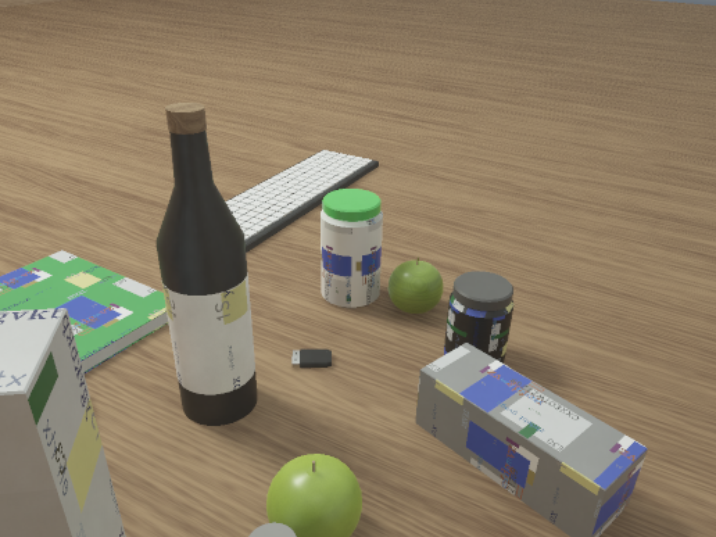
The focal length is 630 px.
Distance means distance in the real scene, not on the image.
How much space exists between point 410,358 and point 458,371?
13.3cm

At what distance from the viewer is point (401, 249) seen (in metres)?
0.955

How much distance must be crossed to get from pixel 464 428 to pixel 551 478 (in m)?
0.092

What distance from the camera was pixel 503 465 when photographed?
0.544 m

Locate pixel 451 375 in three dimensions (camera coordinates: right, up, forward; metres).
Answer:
(0.087, -0.100, 0.582)

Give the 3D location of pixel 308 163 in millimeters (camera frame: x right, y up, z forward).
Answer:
(-95, 204, 1228)

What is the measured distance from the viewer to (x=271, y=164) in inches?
49.85

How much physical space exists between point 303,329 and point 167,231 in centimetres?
27.2

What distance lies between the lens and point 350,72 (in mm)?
2013

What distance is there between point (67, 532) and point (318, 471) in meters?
0.243

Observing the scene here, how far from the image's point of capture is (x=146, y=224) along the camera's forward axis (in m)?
1.013

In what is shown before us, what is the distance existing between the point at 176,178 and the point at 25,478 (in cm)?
32.0

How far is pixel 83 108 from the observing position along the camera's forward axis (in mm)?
1581

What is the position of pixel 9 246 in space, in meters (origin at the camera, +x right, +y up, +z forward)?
(-0.513, 0.032, 0.938)

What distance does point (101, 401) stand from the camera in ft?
2.114

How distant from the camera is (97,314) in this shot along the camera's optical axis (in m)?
0.753

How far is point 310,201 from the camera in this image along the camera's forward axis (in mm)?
1070

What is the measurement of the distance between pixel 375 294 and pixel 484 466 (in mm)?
301
